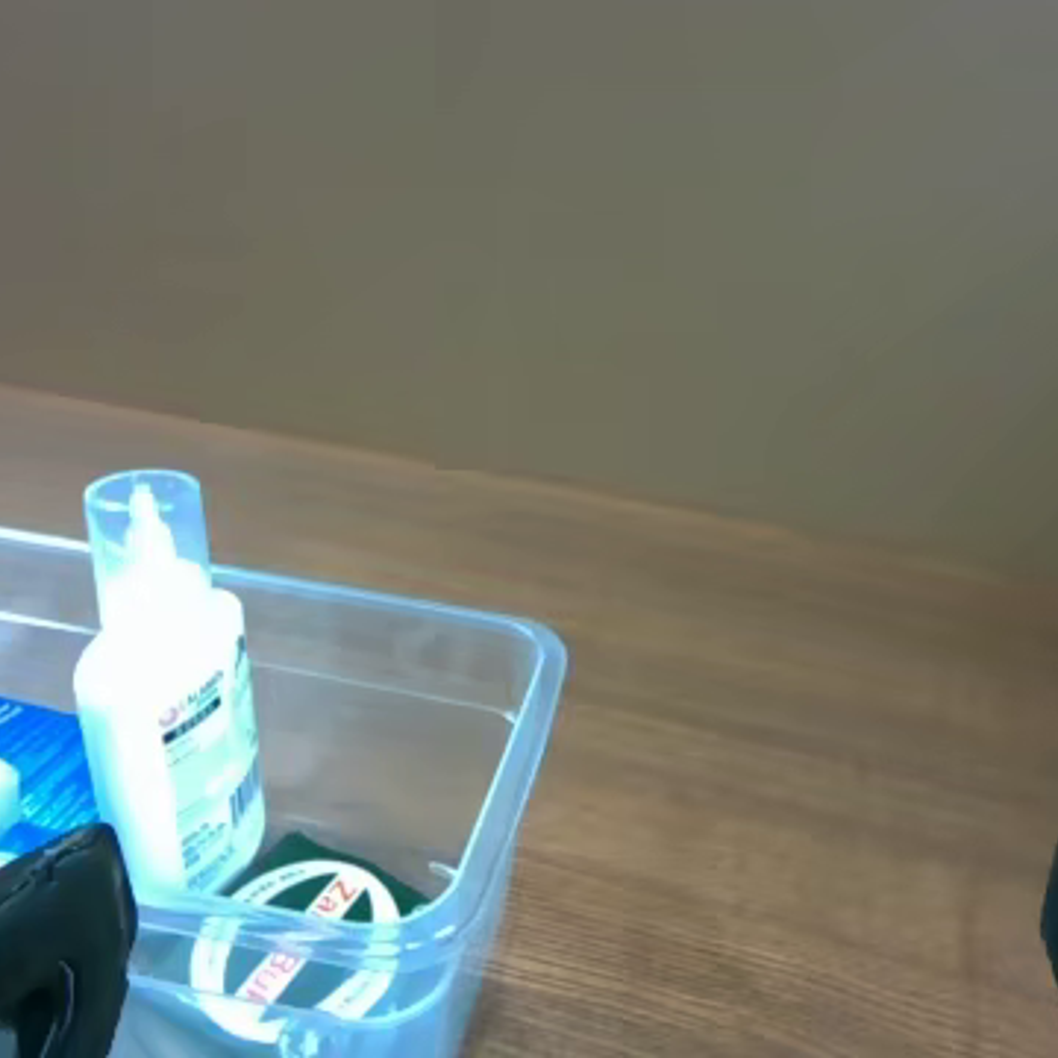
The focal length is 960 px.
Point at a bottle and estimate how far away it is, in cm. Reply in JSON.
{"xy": [163, 671], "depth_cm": 26.4}
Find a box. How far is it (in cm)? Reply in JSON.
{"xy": [404, 686], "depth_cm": 31.7}
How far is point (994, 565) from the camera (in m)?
0.597
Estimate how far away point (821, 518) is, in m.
0.608
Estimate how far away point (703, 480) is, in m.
0.613
